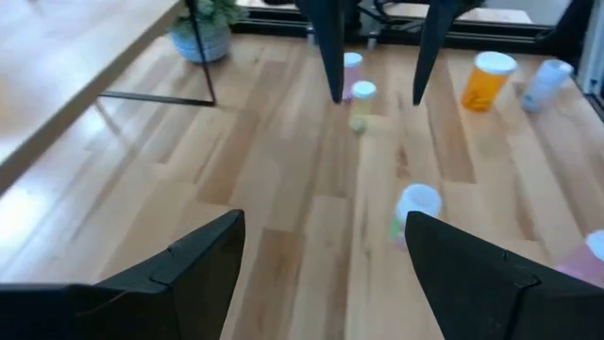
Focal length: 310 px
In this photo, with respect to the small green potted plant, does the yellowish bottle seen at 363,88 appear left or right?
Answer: Right
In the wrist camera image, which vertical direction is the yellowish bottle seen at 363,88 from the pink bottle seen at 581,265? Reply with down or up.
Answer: Up
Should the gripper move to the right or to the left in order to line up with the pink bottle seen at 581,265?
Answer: Right
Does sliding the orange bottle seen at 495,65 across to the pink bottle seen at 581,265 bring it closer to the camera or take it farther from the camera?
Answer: Closer
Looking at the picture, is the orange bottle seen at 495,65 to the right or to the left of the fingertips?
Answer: Right
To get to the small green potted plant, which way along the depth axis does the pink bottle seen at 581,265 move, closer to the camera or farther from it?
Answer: Farther
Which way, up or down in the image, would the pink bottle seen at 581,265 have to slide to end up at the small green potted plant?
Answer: Up
